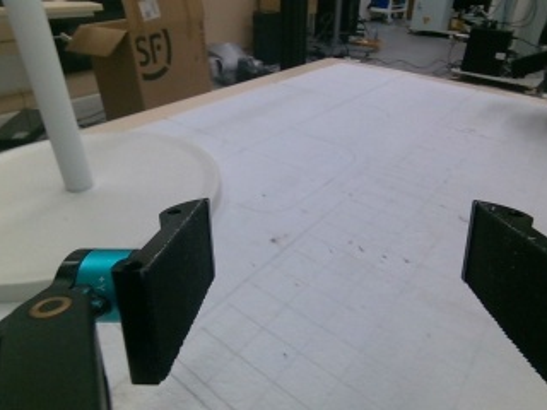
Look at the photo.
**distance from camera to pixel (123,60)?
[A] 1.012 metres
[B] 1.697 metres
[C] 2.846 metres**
[B] 1.697 metres

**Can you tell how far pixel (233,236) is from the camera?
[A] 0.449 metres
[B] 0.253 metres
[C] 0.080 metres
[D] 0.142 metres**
[B] 0.253 metres

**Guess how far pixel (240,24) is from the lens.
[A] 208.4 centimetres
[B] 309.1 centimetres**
[B] 309.1 centimetres

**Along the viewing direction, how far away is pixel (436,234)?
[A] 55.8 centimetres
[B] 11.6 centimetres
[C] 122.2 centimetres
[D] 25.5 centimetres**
[D] 25.5 centimetres

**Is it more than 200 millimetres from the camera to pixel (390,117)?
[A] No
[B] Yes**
[B] Yes

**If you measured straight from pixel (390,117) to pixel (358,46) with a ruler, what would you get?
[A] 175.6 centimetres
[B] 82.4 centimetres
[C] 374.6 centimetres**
[C] 374.6 centimetres

